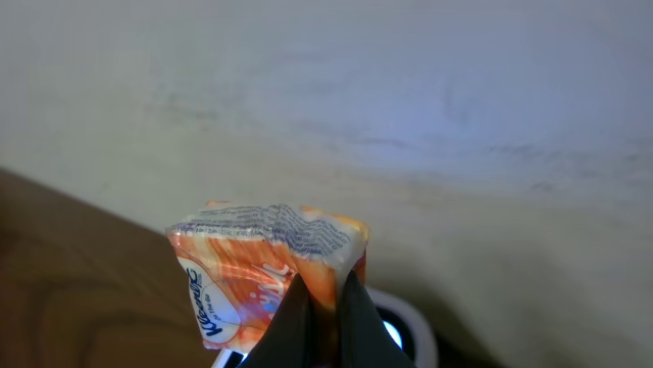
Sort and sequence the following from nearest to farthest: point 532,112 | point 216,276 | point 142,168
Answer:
point 216,276, point 532,112, point 142,168

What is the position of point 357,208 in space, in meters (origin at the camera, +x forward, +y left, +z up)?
(0.197, -0.020, -0.015)

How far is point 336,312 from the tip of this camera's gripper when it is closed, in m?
0.01

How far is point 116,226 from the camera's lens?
15.36 inches

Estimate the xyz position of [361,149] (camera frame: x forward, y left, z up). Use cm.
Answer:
(17.7, -2.0, 1.7)

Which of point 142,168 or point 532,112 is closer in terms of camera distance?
point 532,112

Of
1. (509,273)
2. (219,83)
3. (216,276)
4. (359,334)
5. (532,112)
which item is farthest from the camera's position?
(219,83)

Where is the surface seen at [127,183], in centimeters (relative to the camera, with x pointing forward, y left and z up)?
(32.7, 19.5, -0.1)

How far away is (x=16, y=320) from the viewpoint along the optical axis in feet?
0.93

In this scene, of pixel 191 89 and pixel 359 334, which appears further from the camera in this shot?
pixel 191 89

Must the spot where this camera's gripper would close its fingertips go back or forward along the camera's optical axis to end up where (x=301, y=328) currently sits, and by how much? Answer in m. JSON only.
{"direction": "back", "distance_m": 0.031}

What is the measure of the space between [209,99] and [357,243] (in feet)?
0.53

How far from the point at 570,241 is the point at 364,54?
125 millimetres

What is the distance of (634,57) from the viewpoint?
11.0 centimetres

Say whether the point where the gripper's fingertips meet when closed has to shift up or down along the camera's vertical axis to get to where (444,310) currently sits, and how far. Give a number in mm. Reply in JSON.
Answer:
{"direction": "down", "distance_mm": 43}

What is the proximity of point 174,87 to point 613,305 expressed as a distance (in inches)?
10.84

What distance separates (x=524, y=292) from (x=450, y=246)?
0.138 ft

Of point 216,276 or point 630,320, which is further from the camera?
point 630,320

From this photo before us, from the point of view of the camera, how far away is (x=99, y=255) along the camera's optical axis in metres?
0.35

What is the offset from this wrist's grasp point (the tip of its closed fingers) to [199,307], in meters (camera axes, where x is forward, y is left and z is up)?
(0.022, 0.044, -0.009)

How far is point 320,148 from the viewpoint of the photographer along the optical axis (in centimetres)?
19.0

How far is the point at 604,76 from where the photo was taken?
0.378 feet

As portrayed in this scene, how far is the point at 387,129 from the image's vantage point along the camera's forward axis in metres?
0.17

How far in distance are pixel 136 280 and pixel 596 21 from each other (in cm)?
36.8

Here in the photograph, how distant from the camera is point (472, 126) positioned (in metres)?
0.14

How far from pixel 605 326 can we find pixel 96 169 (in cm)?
42.9

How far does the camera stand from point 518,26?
0.396 feet
